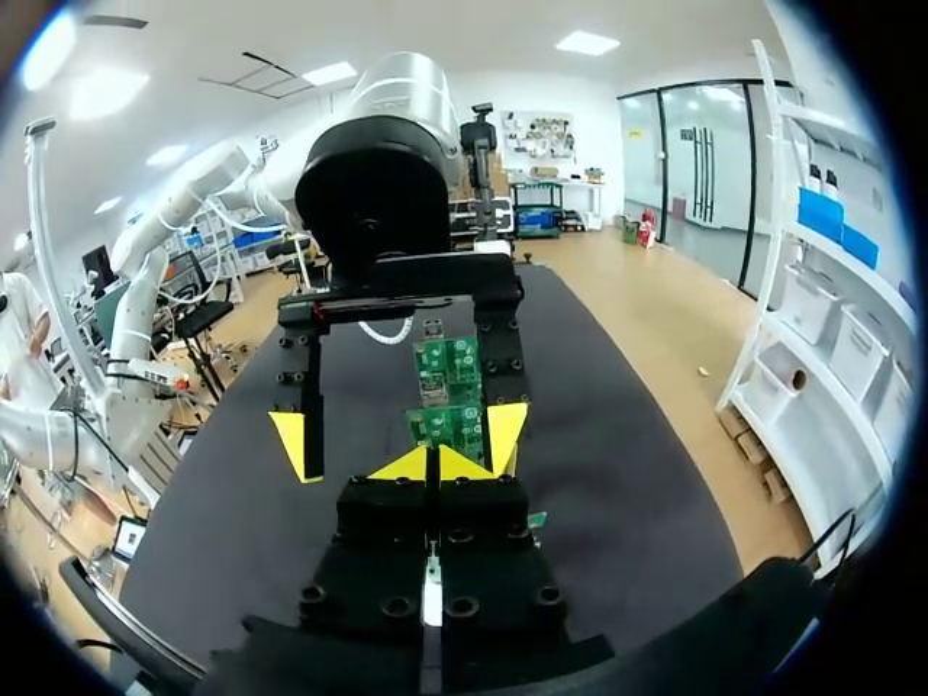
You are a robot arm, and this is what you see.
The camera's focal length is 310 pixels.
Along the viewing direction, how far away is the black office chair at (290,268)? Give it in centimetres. It's 230.3cm away.
